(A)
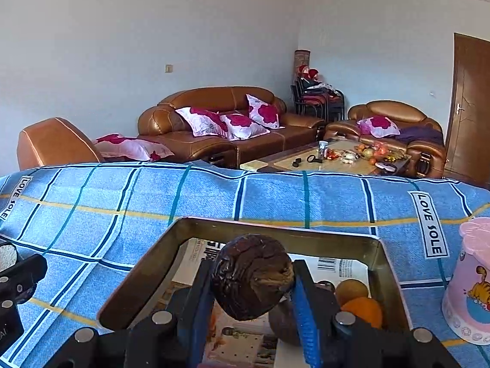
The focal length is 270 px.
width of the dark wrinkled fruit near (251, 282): 0.037 meters
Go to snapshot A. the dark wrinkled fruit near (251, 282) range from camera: 0.102 meters
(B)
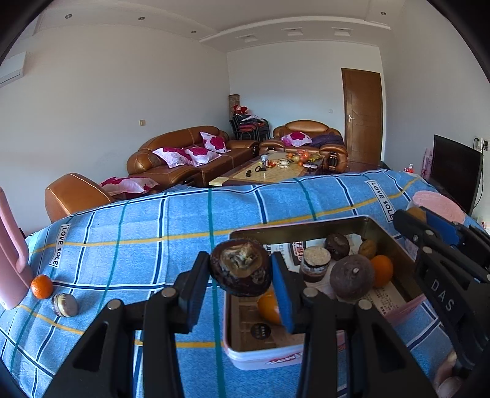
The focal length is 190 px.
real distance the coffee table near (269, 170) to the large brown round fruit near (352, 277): 1.583 meters
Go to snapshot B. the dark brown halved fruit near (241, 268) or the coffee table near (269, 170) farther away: the coffee table
